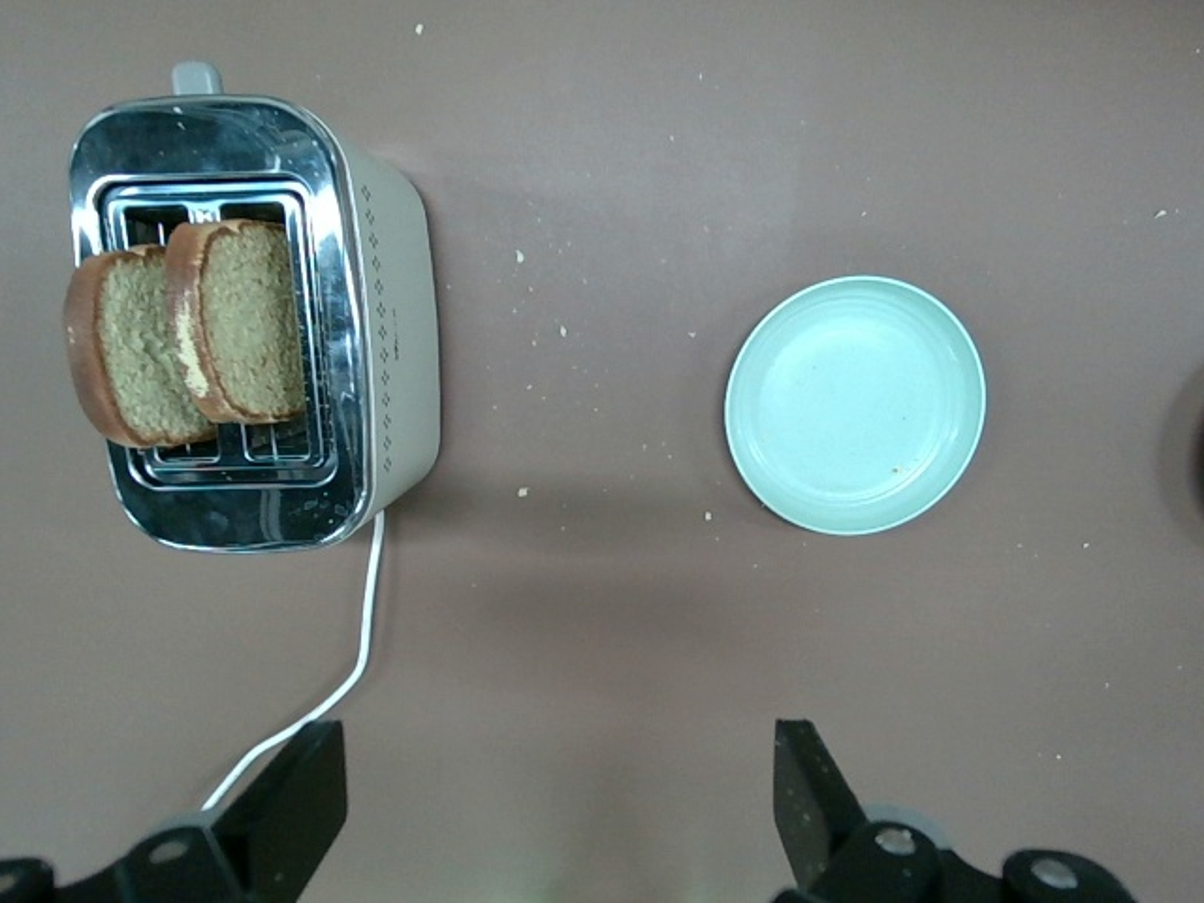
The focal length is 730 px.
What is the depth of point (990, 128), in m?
0.533
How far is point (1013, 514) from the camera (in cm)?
58.7
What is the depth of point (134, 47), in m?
0.535
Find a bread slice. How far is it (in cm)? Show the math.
Position in the image: (136, 399)
Opposite edges: (101, 254), (155, 444)
Size in the image = √((155 - 101)² + (444 - 254)²) = 198 px
Real size ≈ 9.7 cm
Distance from the camera = focal length × real size / size in the image = 730 × 9.7 / 198 = 35.8 cm
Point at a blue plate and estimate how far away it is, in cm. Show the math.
Position in the image: (855, 414)
Opposite edges: (727, 405), (984, 405)
Size in the image = 984 - 727 = 257 px
Real size ≈ 19.7 cm
Distance from the camera = focal length × real size / size in the image = 730 × 19.7 / 257 = 56.0 cm
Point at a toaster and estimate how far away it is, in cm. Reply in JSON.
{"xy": [198, 155], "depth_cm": 37.3}
